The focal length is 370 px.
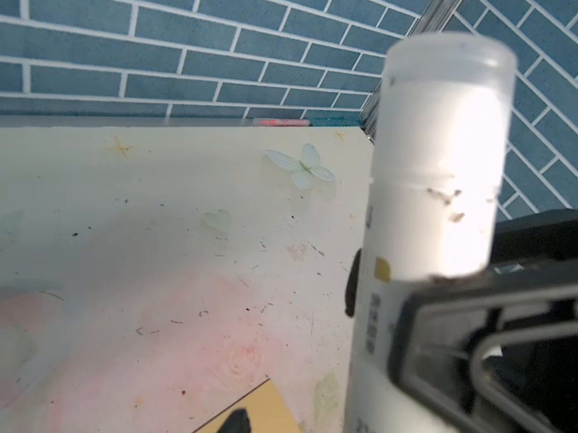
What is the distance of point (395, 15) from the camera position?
0.604 metres

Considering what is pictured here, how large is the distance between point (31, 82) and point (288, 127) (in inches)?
13.16

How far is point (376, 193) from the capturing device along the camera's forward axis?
0.070 m

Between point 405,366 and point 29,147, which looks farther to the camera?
point 29,147

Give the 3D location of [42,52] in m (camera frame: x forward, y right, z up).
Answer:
(0.419, -0.247, 0.159)

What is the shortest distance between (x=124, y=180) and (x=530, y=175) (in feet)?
1.945

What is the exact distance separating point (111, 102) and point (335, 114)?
40.2cm

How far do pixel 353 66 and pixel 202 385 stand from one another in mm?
542

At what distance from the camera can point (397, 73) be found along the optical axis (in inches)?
2.58

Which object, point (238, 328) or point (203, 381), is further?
point (238, 328)

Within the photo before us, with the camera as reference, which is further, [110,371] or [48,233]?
[48,233]

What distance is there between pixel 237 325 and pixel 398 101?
0.347 m

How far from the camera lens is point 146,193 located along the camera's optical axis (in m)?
0.437

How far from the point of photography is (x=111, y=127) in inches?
18.73

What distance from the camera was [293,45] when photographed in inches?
21.84

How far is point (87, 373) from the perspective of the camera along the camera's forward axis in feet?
1.032

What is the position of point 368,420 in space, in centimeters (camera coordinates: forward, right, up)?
(6.9, 1.6, -3.6)

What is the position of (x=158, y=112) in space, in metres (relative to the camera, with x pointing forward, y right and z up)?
(0.544, -0.176, 0.135)

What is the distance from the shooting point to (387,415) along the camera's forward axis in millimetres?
67

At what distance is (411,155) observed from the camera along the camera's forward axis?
6.3cm

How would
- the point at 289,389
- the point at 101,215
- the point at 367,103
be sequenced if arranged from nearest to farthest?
the point at 289,389, the point at 101,215, the point at 367,103

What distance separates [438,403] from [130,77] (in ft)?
1.675

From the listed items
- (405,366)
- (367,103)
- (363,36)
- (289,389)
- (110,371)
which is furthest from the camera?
(367,103)
